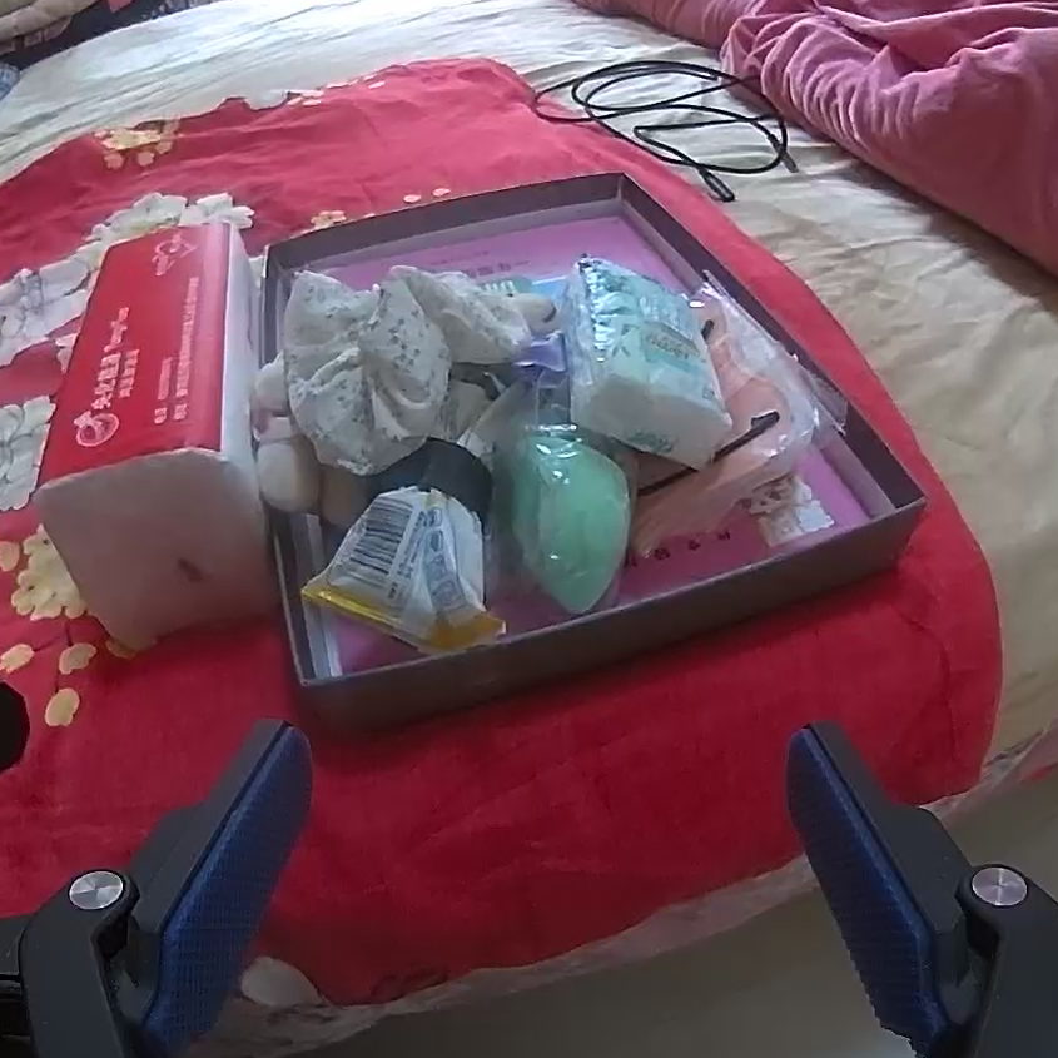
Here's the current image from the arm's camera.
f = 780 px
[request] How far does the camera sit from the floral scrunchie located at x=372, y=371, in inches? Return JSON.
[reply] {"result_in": 9.4}
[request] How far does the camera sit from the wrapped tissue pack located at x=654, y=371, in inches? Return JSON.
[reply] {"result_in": 9.4}
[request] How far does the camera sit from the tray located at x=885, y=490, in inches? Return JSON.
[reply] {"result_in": 11.1}
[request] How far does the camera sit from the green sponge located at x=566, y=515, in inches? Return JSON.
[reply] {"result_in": 9.7}
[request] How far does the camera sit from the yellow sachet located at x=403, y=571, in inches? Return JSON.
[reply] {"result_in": 8.9}
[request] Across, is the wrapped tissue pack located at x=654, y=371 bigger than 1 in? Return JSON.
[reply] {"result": true}
